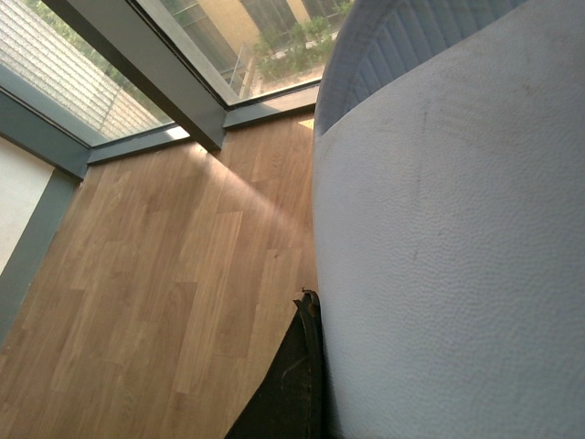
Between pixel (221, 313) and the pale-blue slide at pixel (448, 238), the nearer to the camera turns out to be the pale-blue slide at pixel (448, 238).
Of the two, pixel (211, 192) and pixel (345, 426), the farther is pixel (211, 192).
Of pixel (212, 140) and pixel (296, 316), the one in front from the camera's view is pixel (296, 316).
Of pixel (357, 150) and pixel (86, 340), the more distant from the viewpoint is pixel (86, 340).
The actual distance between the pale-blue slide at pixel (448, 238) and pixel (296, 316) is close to 3.5 cm.
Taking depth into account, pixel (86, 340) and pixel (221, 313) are 52.0 cm apart.
